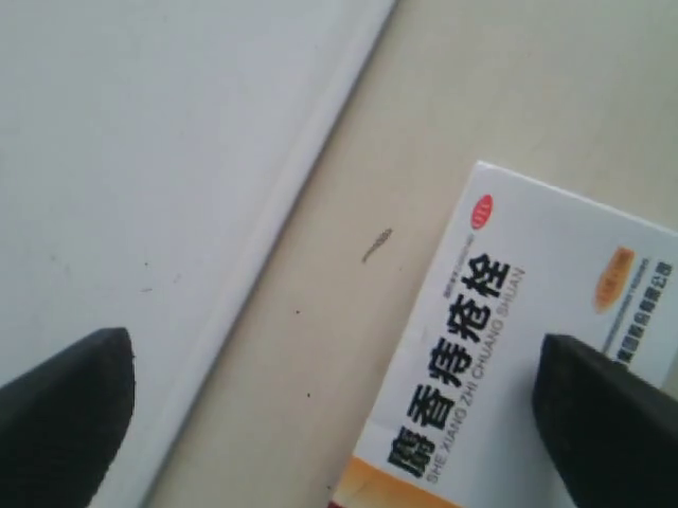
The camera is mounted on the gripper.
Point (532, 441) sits 116 millimeters from the camera.
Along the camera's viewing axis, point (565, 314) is 119 millimeters out.
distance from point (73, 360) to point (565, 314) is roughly 102 millimeters
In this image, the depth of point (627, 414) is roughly 84 millimeters.
